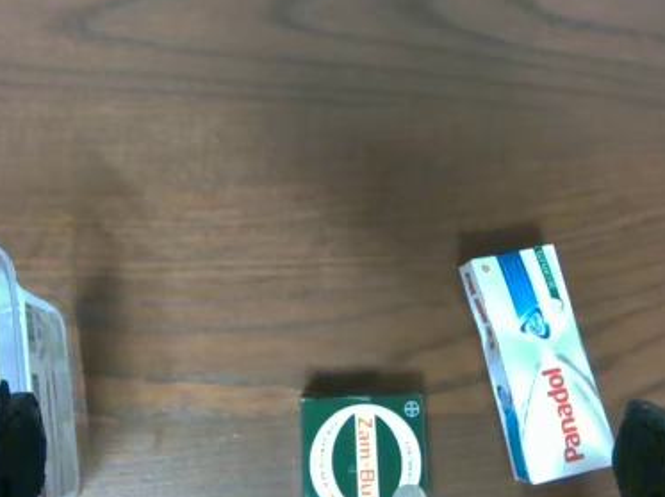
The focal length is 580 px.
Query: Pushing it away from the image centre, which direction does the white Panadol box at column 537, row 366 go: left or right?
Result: right
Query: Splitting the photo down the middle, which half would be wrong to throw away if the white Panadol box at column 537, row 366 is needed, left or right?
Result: right
